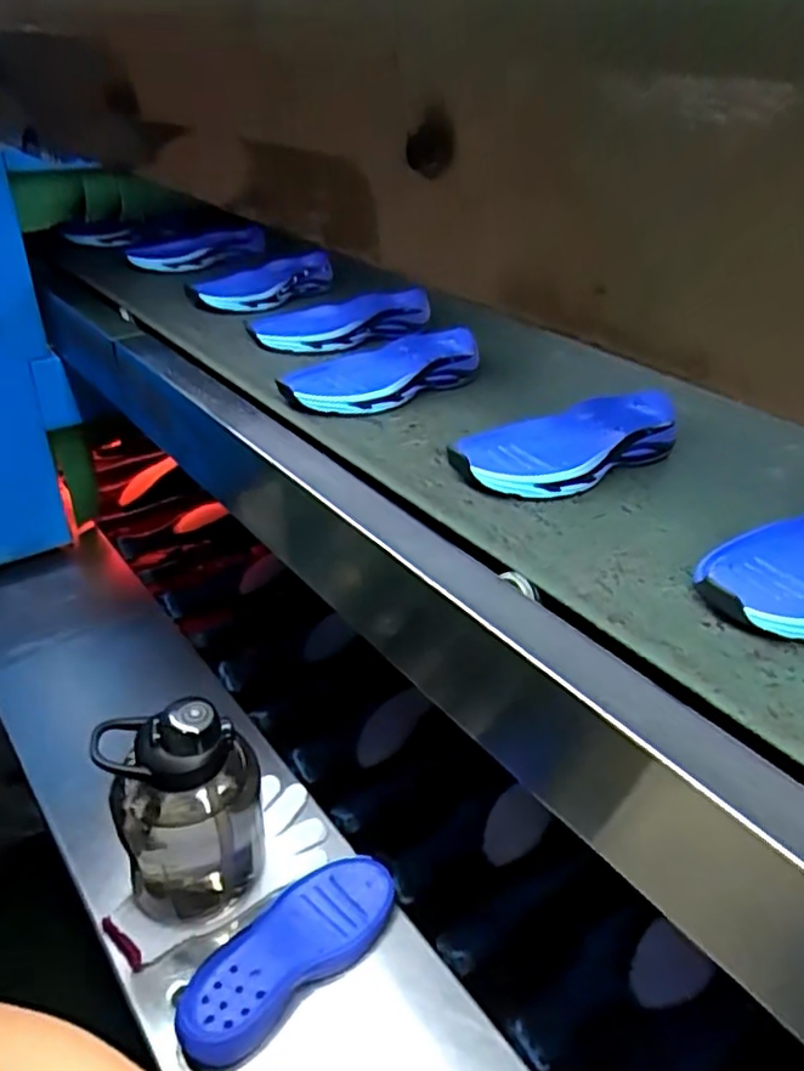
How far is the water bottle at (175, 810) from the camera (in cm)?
63.9
